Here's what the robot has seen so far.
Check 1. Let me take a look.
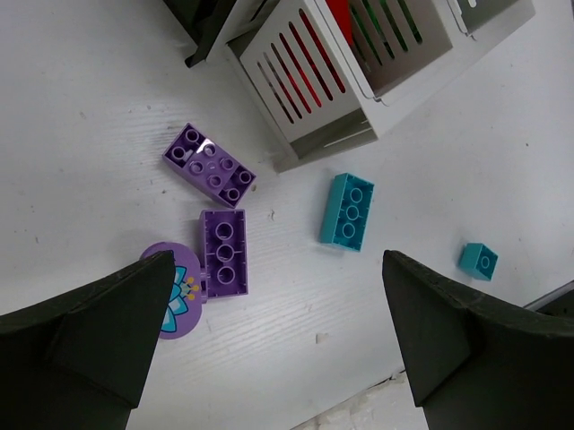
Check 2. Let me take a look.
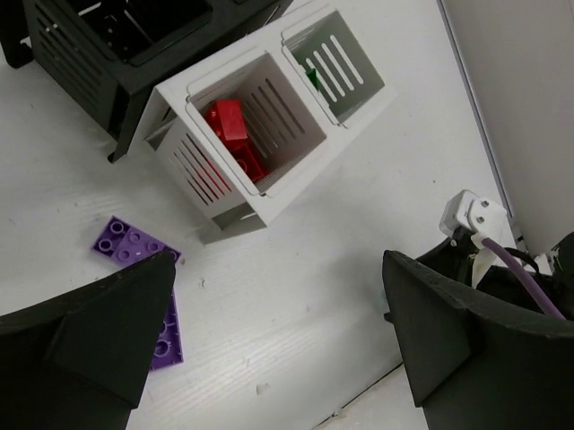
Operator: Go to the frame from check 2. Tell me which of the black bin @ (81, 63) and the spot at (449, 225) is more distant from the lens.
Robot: the spot at (449, 225)
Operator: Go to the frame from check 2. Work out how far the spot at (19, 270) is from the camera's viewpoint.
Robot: 25.8 centimeters
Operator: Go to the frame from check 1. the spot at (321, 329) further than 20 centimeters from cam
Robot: yes
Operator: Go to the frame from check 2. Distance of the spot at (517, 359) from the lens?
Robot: 6.2 centimeters
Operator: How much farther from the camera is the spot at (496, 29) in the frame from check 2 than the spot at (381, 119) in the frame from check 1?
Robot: 44.7 centimeters
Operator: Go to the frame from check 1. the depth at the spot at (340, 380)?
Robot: 32.0 centimeters
